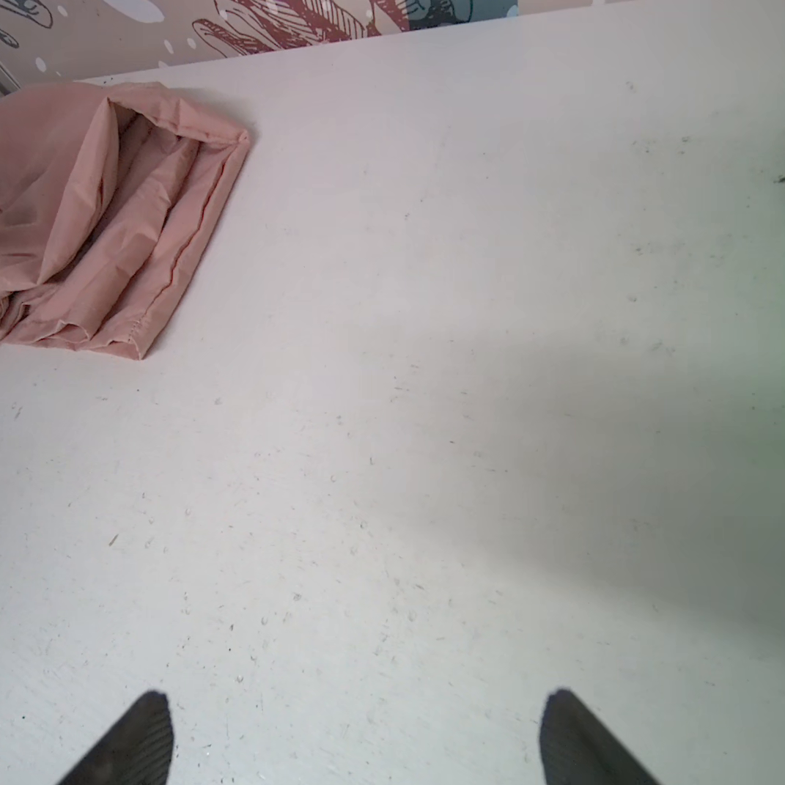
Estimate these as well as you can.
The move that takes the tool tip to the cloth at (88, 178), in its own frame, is 212 millimeters to the left, 79 millimeters up and 382 millimeters forward.
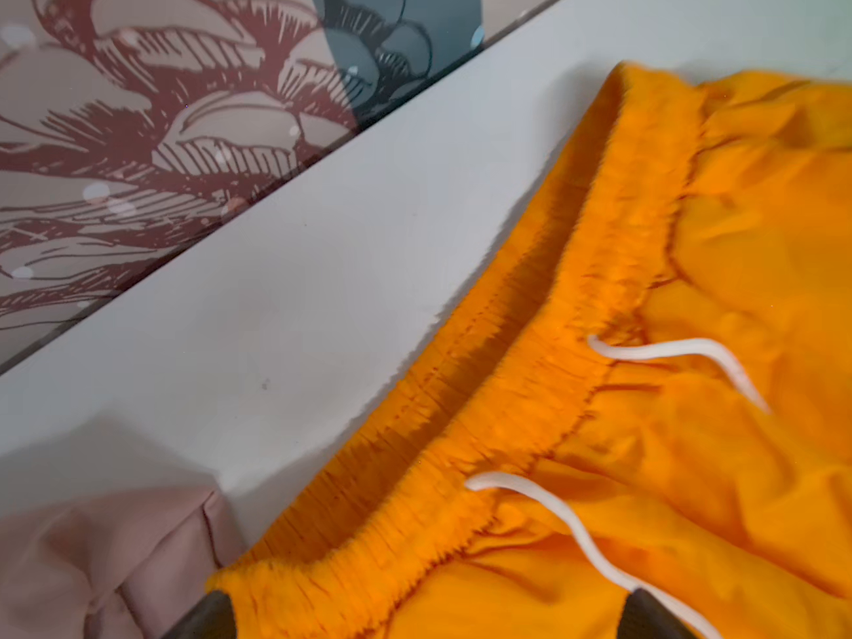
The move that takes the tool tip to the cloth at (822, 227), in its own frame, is 173 millimeters to the right, 49 millimeters up and 130 millimeters forward.
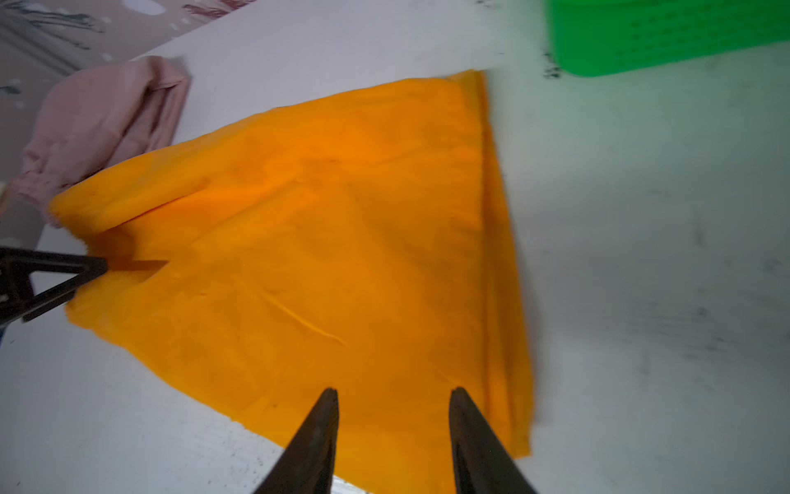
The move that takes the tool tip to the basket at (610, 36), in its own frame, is 131 millimeters to the right, 116 millimeters up and 135 millimeters forward.
